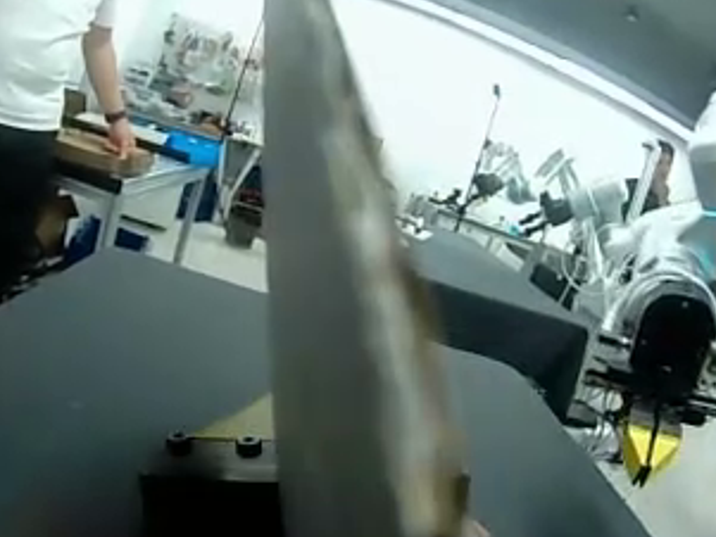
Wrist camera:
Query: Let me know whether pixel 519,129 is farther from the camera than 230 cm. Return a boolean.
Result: true
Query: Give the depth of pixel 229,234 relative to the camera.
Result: 380 cm
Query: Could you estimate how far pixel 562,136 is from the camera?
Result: 488 cm
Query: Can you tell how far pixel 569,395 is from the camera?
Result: 135 cm
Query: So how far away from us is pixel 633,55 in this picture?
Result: 448 cm
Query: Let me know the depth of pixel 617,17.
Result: 430 cm
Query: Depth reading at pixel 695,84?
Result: 464 cm
